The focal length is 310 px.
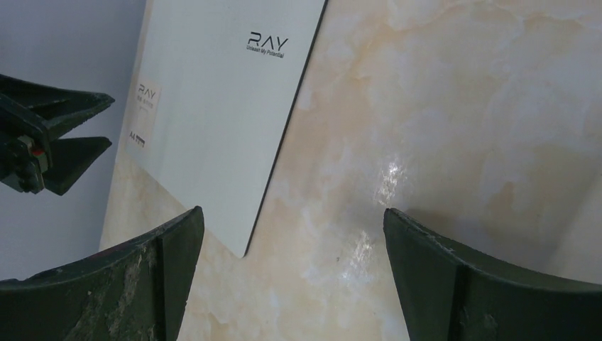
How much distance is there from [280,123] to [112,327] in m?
0.155

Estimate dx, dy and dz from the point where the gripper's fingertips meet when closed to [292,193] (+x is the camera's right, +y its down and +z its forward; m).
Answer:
(-0.002, -0.007, 0.052)

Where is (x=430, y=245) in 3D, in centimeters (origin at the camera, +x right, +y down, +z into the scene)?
(4.2, 2.3, 9.8)

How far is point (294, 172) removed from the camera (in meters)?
0.200

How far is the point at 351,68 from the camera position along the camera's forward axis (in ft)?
0.567

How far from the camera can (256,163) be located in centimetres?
22.5

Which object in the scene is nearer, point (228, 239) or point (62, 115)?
point (228, 239)

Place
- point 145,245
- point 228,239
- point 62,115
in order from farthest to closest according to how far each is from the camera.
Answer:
point 62,115
point 228,239
point 145,245

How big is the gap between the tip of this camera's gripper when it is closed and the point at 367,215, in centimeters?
4.1

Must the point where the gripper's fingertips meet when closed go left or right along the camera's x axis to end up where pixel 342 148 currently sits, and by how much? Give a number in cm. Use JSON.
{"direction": "right", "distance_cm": 2.7}

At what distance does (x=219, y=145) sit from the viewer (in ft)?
0.848

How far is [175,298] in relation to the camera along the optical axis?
11.4 cm

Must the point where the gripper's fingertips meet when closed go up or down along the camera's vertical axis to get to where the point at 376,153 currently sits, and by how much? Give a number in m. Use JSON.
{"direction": "up", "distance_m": 0.030}

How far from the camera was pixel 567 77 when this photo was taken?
0.358ft

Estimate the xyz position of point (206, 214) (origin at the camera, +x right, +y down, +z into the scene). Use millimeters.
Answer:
(-84, 37, 270)

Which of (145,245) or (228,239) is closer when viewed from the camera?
(145,245)

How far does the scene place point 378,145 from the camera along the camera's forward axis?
0.524ft

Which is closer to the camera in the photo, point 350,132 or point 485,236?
point 485,236

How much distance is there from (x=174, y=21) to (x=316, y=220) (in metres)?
0.278

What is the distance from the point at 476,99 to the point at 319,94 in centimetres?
8.8

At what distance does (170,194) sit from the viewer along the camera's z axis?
1.046 feet

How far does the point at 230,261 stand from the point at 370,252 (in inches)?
5.08

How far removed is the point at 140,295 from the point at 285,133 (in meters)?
0.137

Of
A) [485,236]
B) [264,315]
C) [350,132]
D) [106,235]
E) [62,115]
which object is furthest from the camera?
[106,235]

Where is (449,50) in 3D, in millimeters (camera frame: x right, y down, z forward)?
(66, -55, 137)

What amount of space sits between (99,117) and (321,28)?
1.326 ft

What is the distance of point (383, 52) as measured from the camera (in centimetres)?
15.9
